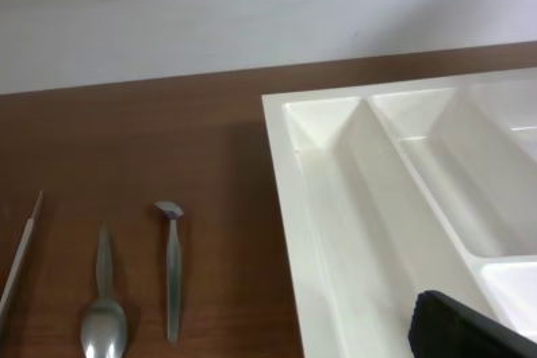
How close are the fingertips to the shiny spoon-like utensil at (171, 208), distance-wise? Reply in plain English. The distance from the fingertips to the shiny spoon-like utensil at (171, 208) is 27.7 cm.
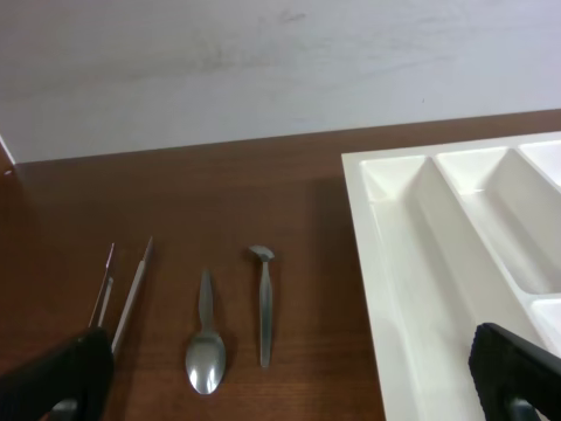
How close are the fingertips to the tray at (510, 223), distance-wise? Reply in plain English. The distance from the fingertips to the tray is 34.7 cm.
